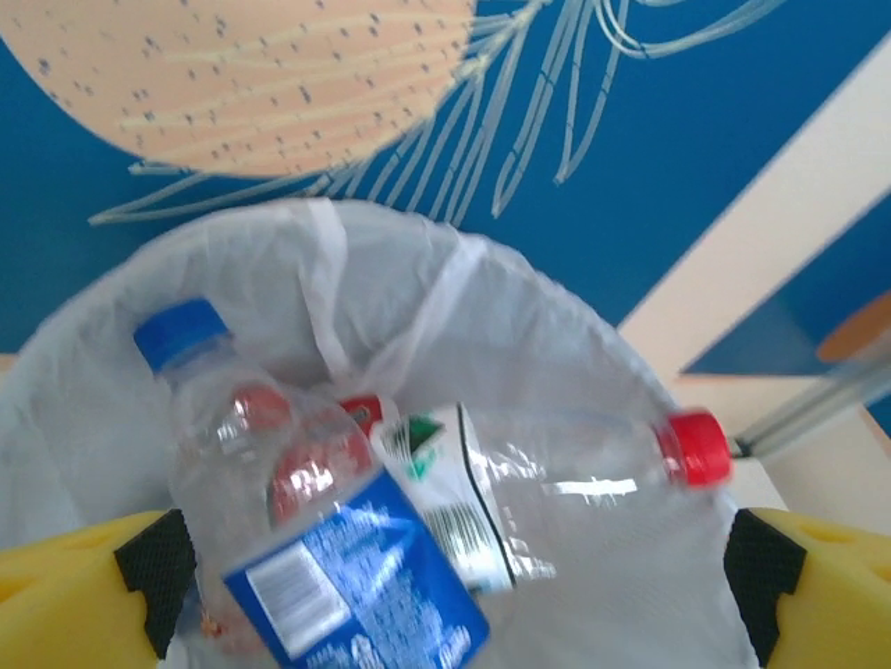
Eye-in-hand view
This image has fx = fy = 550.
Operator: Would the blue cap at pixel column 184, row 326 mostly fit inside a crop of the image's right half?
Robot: no
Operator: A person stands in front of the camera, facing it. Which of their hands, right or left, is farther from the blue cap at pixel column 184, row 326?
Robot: left
